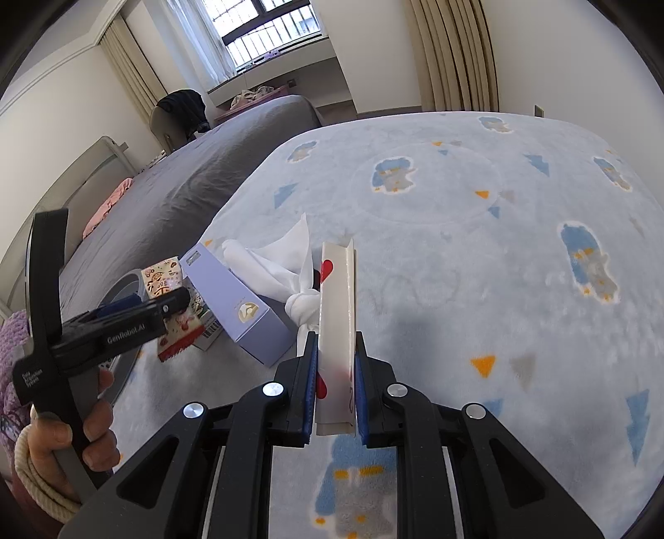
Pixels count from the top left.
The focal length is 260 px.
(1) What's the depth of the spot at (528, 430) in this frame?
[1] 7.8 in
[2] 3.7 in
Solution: 2
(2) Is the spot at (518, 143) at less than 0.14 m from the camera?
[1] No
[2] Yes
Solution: 1
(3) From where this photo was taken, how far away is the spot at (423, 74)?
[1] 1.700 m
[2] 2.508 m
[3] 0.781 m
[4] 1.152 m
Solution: 4
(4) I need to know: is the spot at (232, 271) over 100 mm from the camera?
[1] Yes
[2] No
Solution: 1
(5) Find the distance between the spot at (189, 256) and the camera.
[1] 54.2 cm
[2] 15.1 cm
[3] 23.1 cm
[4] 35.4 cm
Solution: 3
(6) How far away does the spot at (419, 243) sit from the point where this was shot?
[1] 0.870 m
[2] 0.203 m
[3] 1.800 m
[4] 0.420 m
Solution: 2
